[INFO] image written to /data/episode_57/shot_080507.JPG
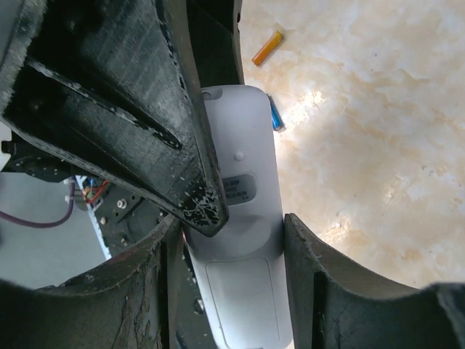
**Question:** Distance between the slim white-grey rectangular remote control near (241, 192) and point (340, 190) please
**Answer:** 21.0 centimeters

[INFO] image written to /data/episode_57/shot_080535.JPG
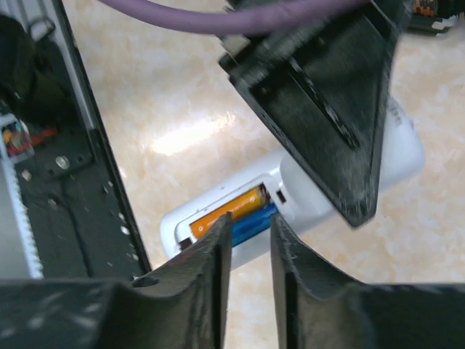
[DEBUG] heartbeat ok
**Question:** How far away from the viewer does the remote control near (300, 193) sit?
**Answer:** 14.9 centimeters

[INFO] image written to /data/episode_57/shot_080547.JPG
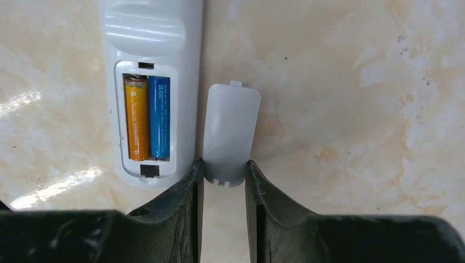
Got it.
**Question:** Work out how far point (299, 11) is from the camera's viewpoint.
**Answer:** 11.9 centimeters

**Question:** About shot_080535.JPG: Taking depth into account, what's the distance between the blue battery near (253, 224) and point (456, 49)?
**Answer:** 40.2 centimeters

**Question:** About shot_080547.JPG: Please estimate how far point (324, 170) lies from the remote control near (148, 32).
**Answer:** 13.5 centimeters

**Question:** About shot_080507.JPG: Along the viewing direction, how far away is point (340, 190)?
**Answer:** 30.4 centimeters

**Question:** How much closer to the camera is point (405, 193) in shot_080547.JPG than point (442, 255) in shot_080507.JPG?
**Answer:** 7.7 centimeters

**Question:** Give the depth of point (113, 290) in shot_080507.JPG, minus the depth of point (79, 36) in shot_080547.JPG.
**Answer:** -5.1 centimeters

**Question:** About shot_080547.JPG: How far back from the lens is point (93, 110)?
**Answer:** 13.3 centimeters

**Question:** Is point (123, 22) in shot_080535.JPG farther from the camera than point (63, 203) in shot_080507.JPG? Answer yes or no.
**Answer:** No

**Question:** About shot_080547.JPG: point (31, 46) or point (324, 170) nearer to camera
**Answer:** Point (31, 46)

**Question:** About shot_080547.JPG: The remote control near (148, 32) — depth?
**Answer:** 9.8 centimeters

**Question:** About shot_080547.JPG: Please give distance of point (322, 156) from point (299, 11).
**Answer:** 8.9 centimeters

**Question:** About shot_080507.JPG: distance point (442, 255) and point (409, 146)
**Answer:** 9.6 centimeters

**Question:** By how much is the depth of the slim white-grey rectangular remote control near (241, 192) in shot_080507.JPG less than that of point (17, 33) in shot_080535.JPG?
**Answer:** 21.3 centimeters

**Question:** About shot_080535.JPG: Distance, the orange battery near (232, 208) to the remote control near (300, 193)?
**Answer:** 3.4 centimeters

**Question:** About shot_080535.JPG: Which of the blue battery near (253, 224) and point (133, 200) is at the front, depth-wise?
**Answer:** The blue battery near (253, 224)

